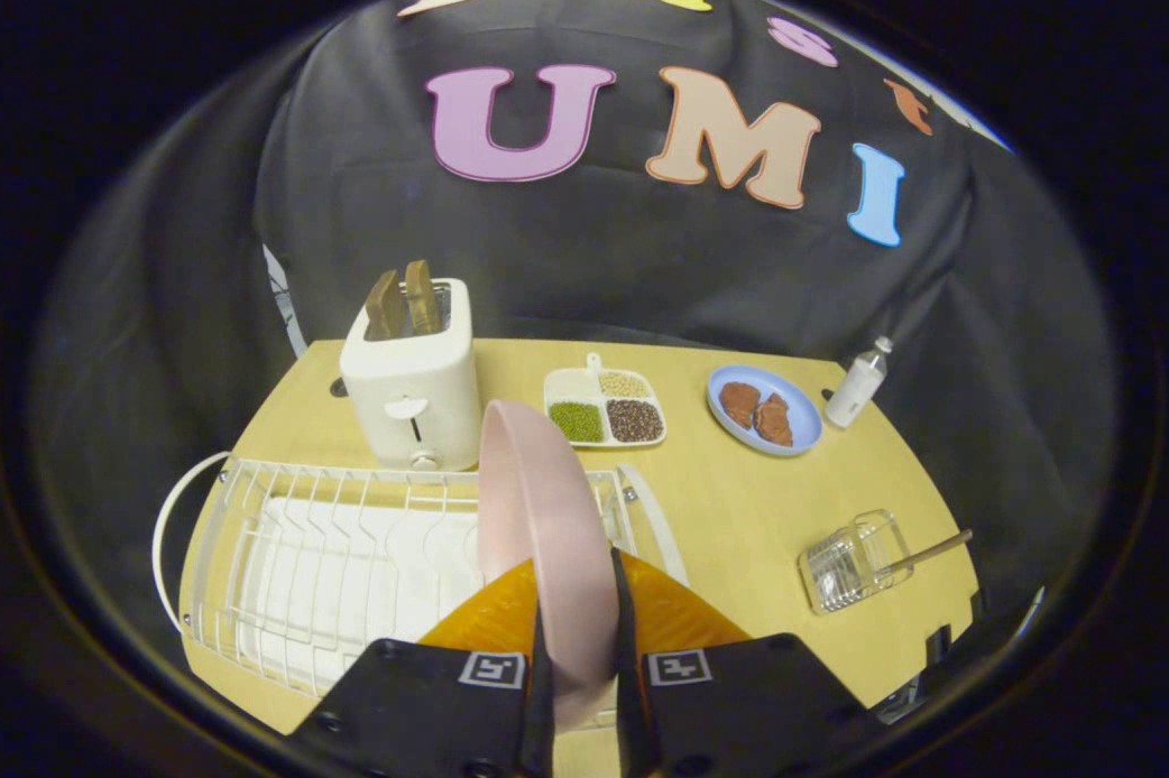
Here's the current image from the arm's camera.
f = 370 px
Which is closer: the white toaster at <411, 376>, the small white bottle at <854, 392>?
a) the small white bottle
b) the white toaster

b

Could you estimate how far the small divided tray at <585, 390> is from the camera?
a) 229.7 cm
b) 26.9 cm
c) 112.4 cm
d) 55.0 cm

d

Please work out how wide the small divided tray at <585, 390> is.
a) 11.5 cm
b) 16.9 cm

b

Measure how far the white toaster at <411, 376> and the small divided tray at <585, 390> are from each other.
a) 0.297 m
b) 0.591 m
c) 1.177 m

a

